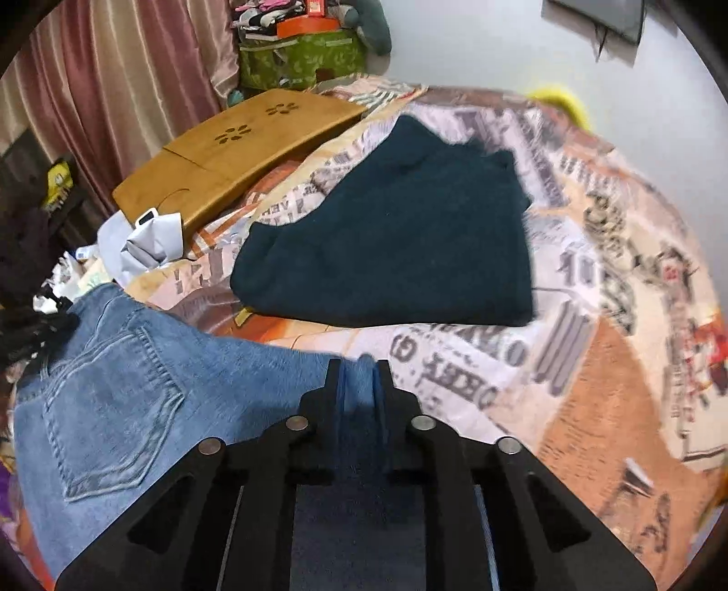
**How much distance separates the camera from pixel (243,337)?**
22 cm

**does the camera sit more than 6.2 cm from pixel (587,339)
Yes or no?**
Yes

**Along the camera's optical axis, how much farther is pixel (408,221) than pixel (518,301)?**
8 cm

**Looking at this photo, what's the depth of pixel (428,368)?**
14 cm

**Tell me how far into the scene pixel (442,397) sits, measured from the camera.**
13 cm

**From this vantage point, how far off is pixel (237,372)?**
12 cm

